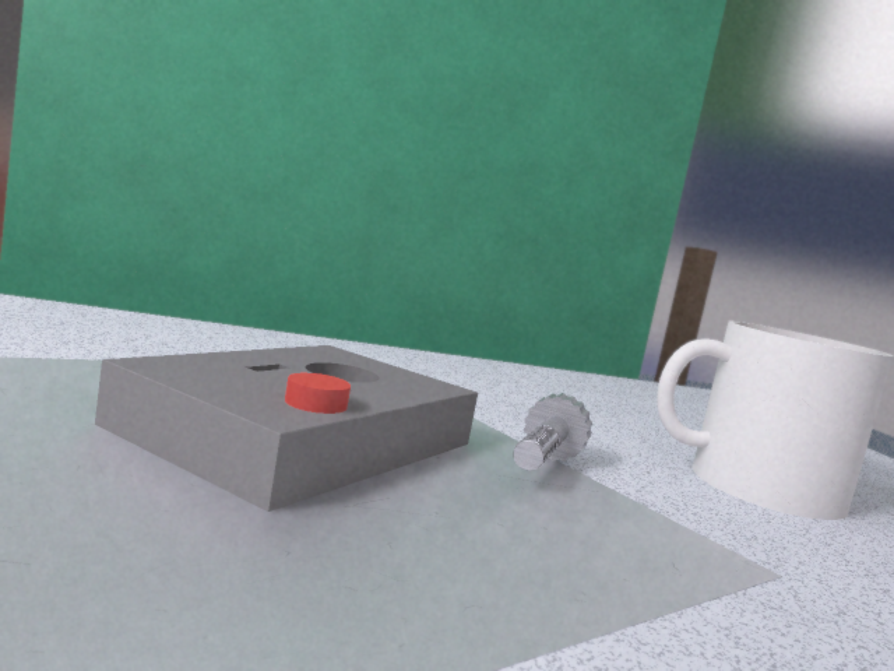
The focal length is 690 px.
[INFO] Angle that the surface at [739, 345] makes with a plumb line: 0 deg
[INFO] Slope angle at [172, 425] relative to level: 90 deg
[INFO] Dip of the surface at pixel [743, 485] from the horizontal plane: 90 deg
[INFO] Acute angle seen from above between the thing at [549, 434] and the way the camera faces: 20 deg
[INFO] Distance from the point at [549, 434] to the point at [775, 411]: 13.5 cm
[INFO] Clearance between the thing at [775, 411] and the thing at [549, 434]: 4.8 cm
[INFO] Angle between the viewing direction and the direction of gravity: 82 deg
